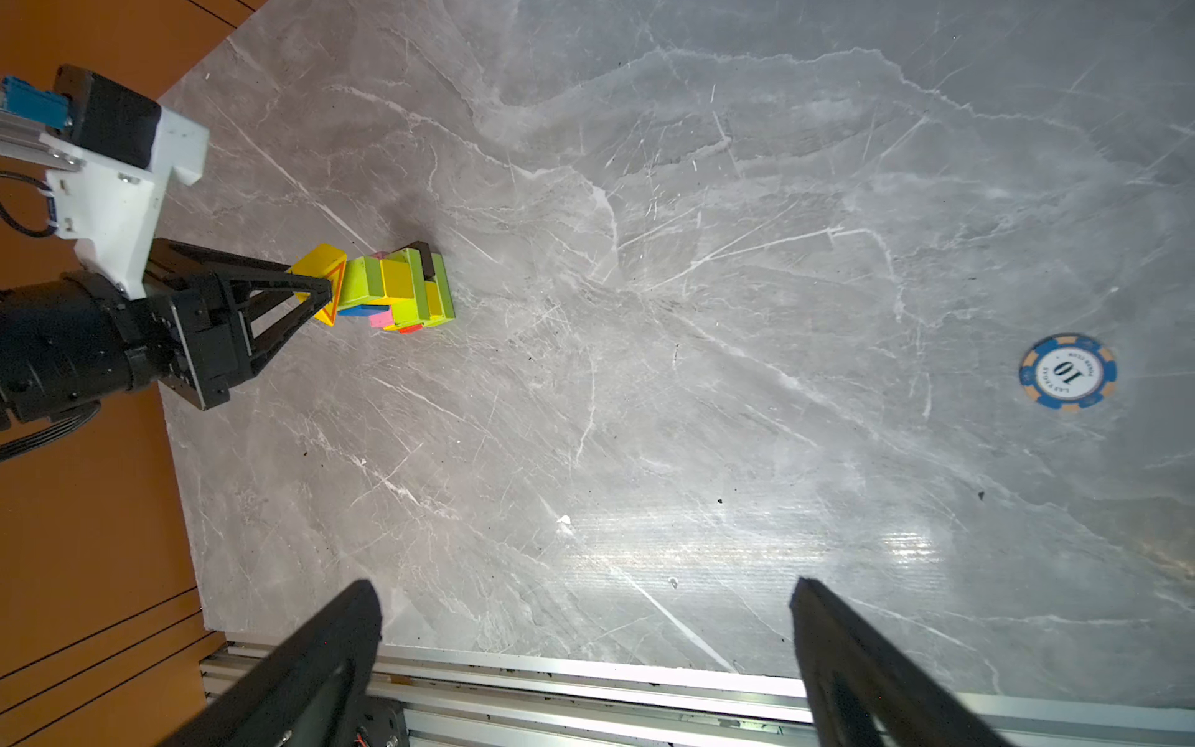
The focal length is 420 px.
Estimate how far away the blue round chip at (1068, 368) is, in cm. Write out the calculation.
Physical size ≈ 4.1 cm
Edges: (1068, 334), (1068, 409)
Size in pixels = 409 − 334 = 75 px
Distance = focal length × physical size / size in pixels = 420 × 4.1 / 75 = 23.0 cm
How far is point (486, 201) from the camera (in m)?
0.383
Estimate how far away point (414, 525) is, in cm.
44.5
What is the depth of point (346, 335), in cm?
46.4
